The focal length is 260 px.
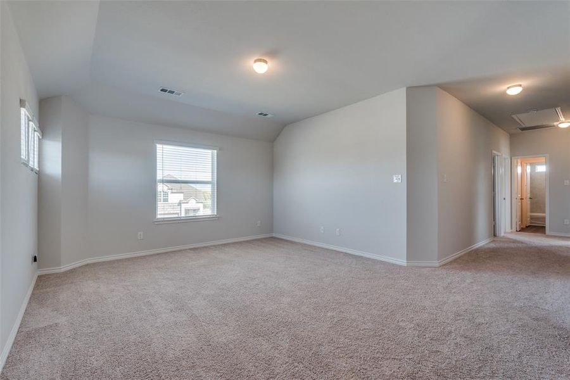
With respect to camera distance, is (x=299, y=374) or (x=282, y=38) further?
(x=282, y=38)

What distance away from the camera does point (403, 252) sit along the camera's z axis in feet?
13.2

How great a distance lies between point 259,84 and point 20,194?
297 cm

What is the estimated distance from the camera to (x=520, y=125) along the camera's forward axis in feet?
20.0

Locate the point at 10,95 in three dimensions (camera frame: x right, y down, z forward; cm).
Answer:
(-215, -74, 207)

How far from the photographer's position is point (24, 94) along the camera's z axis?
2.60 meters

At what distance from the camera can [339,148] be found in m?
5.00

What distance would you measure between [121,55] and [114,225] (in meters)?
2.80

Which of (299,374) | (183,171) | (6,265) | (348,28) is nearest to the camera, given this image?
(299,374)

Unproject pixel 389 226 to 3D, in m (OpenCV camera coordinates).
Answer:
(1.66, 0.58, 4.19)

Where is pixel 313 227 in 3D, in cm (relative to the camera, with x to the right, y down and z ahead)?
(59, 78, 556)

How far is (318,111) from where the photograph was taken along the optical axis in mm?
5160

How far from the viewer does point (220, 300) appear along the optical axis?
9.12 feet

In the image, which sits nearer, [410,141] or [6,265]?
[6,265]

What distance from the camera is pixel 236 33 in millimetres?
2580

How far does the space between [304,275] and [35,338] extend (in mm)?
2678

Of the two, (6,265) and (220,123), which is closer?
(6,265)

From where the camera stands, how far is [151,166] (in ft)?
16.0

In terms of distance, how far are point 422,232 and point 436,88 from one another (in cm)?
216

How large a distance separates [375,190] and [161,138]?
400 centimetres

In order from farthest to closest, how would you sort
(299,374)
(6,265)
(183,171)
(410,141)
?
(183,171) → (410,141) → (6,265) → (299,374)

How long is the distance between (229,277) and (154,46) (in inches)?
112

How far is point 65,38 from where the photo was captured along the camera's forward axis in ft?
8.16
